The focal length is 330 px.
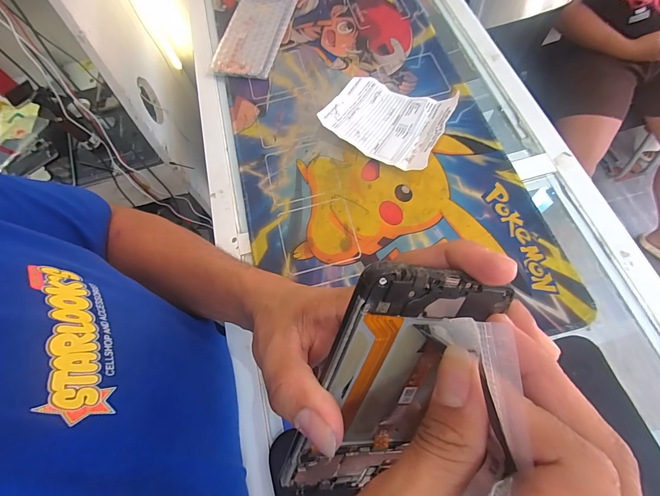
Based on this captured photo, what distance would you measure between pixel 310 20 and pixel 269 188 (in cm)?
29.6

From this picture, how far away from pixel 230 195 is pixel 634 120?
148.2 centimetres

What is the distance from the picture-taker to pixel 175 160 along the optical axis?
805 millimetres

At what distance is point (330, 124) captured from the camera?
0.39m

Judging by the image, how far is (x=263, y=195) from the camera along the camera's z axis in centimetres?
37.4

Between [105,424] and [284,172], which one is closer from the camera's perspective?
[105,424]

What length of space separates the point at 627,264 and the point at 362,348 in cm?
32.5

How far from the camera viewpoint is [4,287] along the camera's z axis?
0.521 ft

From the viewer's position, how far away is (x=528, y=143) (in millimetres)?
383

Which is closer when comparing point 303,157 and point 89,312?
point 89,312

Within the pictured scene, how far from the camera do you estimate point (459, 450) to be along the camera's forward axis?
0.371ft

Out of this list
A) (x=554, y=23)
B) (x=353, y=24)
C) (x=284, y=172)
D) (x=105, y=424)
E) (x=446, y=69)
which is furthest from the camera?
(x=554, y=23)

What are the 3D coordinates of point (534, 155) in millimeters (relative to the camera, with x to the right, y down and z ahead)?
(233, -105, 371)

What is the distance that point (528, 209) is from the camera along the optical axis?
0.34 m

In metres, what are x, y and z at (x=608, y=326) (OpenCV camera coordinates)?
(0.404, 0.114, 0.474)

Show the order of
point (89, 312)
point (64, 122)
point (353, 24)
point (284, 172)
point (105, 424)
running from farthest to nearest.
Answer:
point (64, 122) → point (353, 24) → point (284, 172) → point (89, 312) → point (105, 424)

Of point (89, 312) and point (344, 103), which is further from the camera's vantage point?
point (344, 103)

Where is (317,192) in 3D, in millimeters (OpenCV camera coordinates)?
(-14, -63, 370)

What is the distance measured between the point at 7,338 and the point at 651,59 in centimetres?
157.3

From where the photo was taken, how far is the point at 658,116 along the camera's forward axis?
44.21 inches

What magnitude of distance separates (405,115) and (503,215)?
0.16 meters

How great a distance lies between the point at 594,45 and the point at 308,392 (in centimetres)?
140.3

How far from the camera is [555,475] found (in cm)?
9.4
